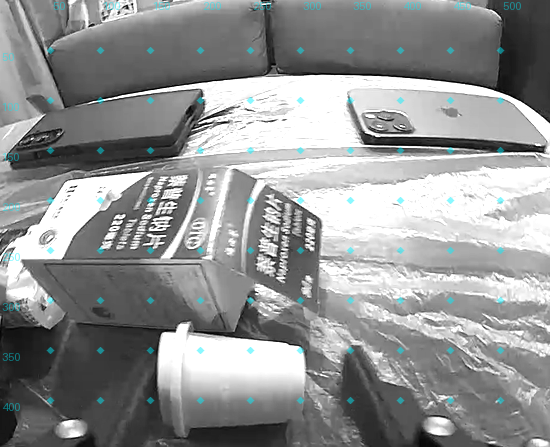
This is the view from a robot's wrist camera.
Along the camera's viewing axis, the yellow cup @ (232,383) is 9.1cm out.
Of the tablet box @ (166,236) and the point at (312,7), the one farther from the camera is the point at (312,7).
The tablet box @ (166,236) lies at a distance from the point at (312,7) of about 133.4cm.
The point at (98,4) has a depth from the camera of 128.6cm.
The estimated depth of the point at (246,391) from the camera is 9.2cm.
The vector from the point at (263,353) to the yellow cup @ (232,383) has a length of 1.2cm.
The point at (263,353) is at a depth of 9.8cm.
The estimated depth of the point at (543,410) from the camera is 9.3cm.
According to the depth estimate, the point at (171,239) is 10.5cm from the camera.
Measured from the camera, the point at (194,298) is 11.3cm away.
